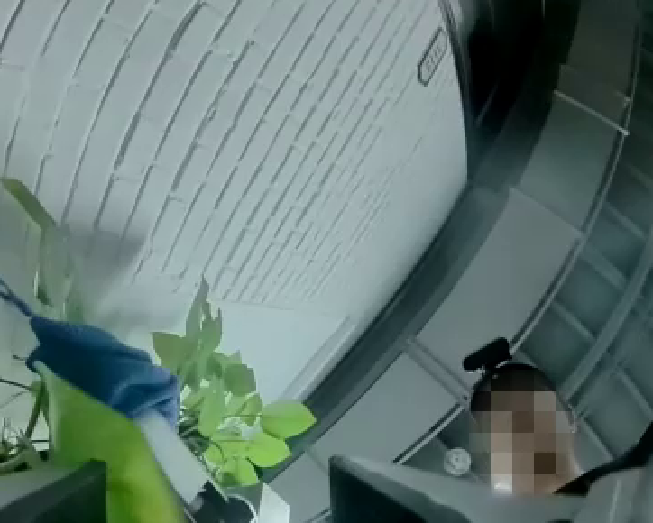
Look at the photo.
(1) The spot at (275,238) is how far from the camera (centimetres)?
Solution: 92.0 centimeters
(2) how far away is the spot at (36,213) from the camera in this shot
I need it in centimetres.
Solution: 23.3 centimeters
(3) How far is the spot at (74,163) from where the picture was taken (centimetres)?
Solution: 36.2 centimeters
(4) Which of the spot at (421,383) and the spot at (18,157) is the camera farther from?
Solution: The spot at (421,383)
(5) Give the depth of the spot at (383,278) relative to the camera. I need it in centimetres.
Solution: 199.1 centimeters
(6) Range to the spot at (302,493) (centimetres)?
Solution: 202.1 centimeters
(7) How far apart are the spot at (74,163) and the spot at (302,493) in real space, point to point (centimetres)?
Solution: 290.0 centimeters
